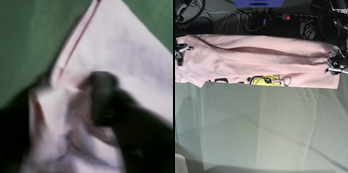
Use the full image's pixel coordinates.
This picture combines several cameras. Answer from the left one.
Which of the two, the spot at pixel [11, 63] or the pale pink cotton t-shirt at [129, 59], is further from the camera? The pale pink cotton t-shirt at [129, 59].
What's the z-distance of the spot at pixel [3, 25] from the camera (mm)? 102 mm.
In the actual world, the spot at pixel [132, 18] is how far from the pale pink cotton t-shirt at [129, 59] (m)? 0.040 m.
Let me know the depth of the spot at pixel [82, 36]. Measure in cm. 11.6 cm.
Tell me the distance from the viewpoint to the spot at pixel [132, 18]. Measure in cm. 13.1 cm.
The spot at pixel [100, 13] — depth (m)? 0.120 m.
